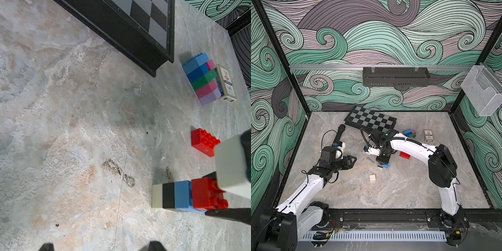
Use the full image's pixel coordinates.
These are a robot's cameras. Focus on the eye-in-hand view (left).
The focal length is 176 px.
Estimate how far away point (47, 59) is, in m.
0.220
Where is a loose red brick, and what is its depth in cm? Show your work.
Location: (203, 140)
Opposite edges: (198, 150), (209, 133)
Apparent span = √((209 − 198)² + (150 − 133)²) = 20 px
True span ≈ 3.7 cm
Distance = focal length × true span ÷ apparent span = 176 × 3.7 ÷ 20 = 32.6 cm
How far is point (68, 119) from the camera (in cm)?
21.5
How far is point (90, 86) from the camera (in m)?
0.246
